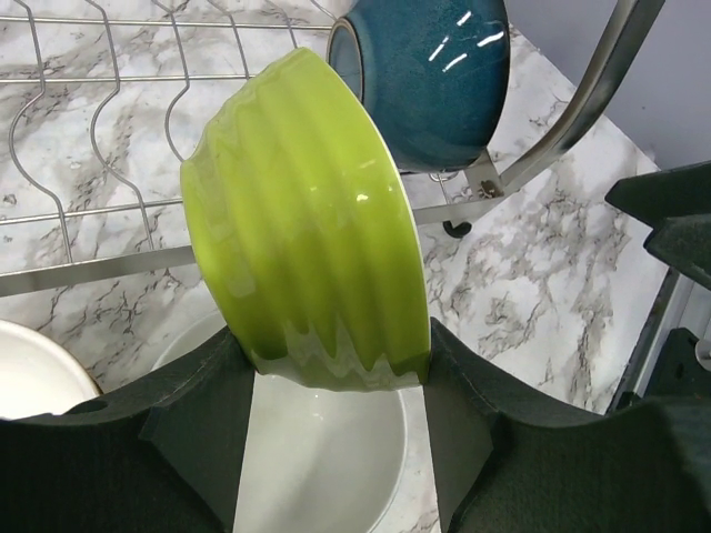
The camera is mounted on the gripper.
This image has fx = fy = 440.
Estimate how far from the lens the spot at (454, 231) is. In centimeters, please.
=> 35.2 centimetres
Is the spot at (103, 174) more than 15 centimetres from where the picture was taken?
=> yes
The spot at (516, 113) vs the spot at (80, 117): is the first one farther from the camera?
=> yes
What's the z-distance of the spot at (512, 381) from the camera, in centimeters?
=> 9.1 centimetres
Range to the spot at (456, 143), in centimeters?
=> 23.9 centimetres
